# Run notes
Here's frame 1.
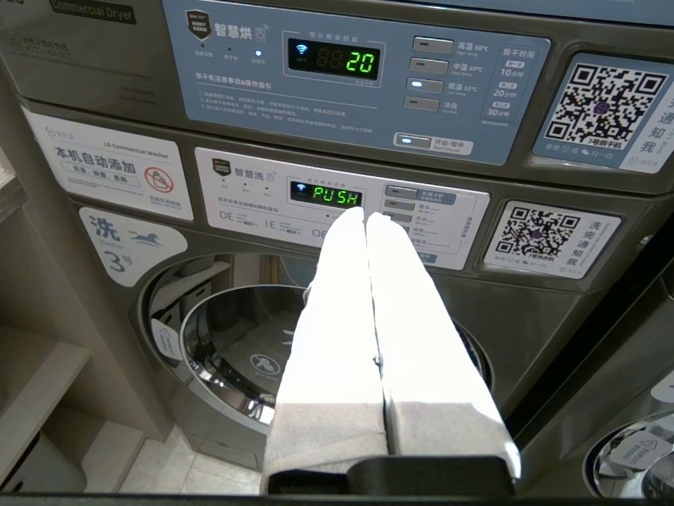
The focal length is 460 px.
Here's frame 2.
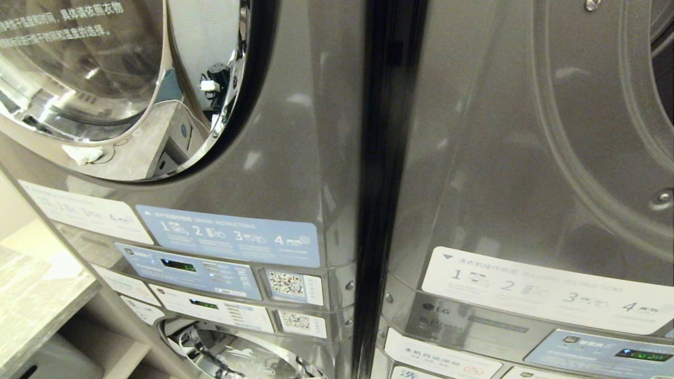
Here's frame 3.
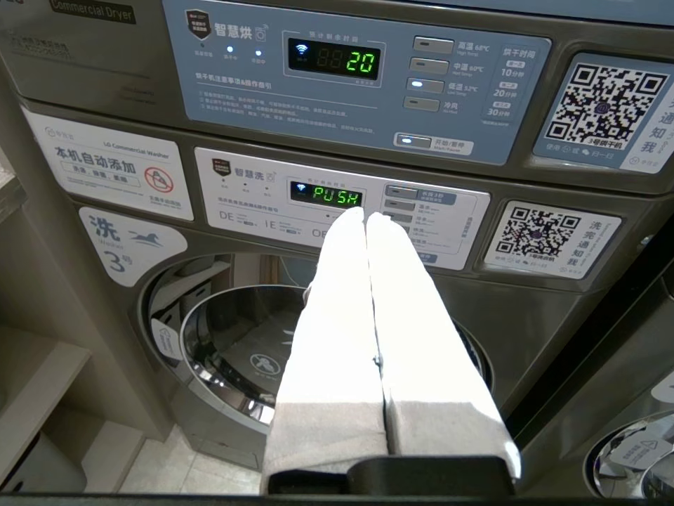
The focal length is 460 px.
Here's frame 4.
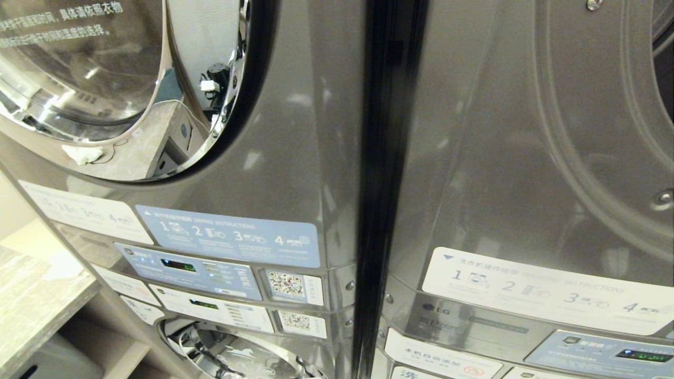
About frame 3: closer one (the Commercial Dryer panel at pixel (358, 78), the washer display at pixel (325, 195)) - The Commercial Dryer panel
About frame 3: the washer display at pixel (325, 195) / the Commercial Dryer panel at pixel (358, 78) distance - 12 cm
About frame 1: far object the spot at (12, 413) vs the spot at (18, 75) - The spot at (12, 413)
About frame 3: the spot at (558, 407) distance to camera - 71 cm
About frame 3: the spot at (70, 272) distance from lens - 66 cm
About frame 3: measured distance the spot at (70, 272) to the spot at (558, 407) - 76 cm
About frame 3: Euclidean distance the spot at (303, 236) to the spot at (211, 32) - 21 cm
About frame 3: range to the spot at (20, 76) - 42 cm
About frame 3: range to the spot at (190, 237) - 53 cm
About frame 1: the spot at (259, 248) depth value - 52 cm
